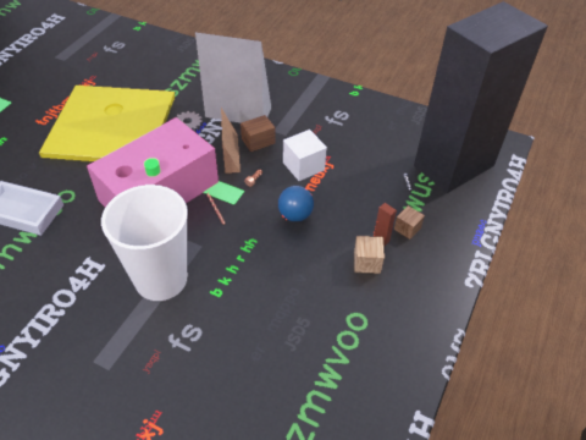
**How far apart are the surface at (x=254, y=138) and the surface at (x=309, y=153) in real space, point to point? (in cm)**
About 8.1 centimetres

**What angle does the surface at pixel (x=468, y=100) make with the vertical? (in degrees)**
About 0 deg

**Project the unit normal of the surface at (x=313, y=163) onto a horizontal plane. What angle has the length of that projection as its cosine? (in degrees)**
About 0 deg

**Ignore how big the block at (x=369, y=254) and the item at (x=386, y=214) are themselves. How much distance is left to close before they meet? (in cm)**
About 1.0 centimetres

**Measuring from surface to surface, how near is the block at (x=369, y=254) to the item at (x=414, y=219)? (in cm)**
About 3.8 centimetres

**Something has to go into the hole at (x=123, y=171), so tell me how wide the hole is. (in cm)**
About 1.9 centimetres

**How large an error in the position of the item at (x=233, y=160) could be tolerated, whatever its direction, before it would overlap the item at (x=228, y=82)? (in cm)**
About 2.5 centimetres

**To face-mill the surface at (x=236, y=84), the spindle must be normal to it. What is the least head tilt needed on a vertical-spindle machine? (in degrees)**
About 90 deg

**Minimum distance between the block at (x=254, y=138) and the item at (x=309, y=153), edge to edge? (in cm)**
About 3.5 centimetres

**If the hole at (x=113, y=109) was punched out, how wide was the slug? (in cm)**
About 2.6 centimetres

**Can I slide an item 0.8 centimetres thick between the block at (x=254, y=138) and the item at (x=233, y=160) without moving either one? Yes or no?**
No

